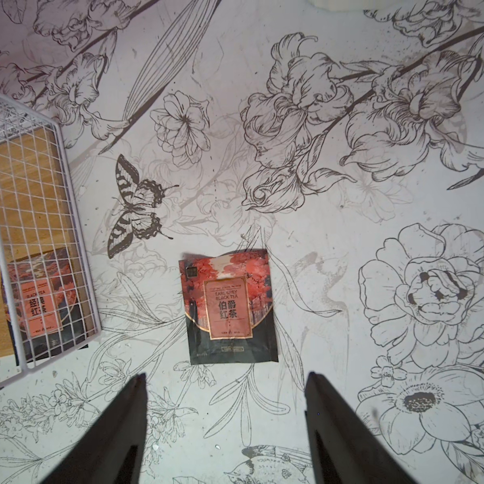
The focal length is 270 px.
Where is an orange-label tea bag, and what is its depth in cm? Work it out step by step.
Position in the image: (38, 293)
Edge pixels: (33, 281), (44, 333)
Apparent size = √((44 - 33)² + (333 - 281)²) = 53 px
Actual size ≈ 4.7 cm
Depth = focal length × actual size / apparent size = 270 × 4.7 / 53 = 23.9 cm
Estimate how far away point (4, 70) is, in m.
0.28
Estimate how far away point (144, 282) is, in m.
0.26
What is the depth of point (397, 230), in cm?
21.8
